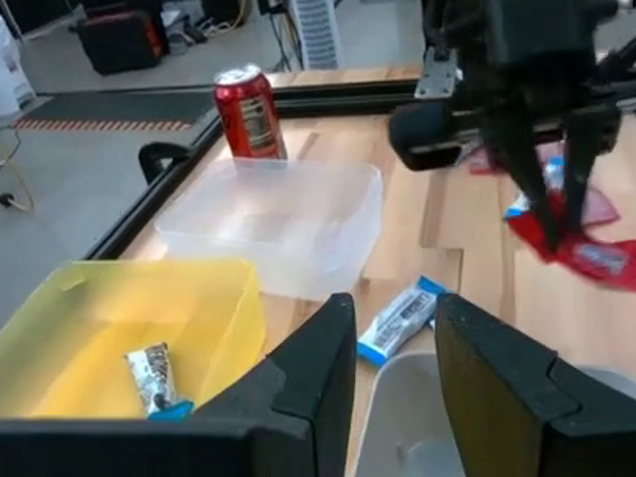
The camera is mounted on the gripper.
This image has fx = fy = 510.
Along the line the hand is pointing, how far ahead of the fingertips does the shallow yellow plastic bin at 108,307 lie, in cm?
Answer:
Around 30.1 cm to go.
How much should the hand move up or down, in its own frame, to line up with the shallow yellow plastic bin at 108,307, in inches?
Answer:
Move the gripper 6.6 in down.
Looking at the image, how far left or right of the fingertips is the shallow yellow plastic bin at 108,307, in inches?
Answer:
9.0 in to the left, more or less.
